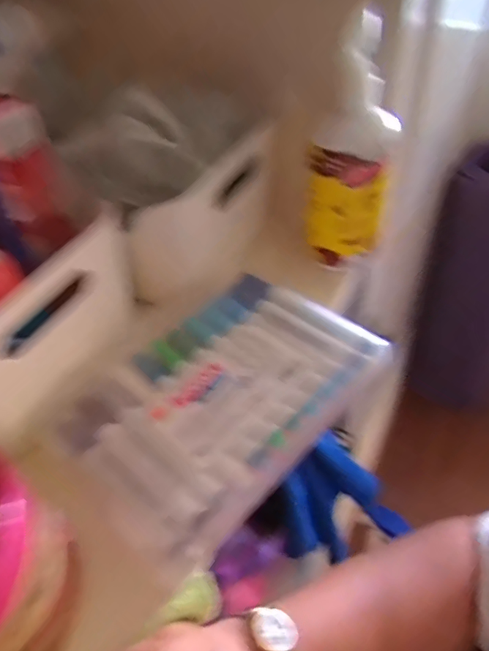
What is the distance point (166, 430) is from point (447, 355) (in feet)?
4.539

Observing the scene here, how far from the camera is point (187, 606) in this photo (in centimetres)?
23.3

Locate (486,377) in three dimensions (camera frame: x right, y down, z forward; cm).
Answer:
(75.6, 16.1, 149.0)

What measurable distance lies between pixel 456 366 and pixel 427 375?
0.097 metres

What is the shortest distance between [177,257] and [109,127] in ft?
0.299

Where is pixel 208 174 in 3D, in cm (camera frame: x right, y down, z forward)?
(-2.4, -10.2, 32.2)

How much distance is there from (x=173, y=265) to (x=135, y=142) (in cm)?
8.3

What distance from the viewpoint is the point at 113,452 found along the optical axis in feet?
0.884

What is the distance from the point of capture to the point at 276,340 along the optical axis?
0.305 m

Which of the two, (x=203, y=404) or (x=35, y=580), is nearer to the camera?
(x=35, y=580)

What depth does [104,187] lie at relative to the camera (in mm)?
314

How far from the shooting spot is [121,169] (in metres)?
0.309

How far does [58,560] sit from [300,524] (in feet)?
0.947

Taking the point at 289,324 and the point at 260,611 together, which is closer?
the point at 260,611

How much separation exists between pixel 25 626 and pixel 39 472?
0.093m

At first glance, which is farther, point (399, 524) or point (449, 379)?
point (449, 379)

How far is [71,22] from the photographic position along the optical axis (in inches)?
21.18

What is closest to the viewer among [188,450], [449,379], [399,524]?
[188,450]

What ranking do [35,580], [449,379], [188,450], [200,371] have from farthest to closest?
[449,379] > [200,371] > [188,450] > [35,580]

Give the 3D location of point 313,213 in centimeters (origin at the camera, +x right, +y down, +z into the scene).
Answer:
(5.2, -8.4, 35.8)

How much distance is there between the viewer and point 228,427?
265 mm

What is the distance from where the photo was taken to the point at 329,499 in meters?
0.494

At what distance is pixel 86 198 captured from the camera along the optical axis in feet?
1.034
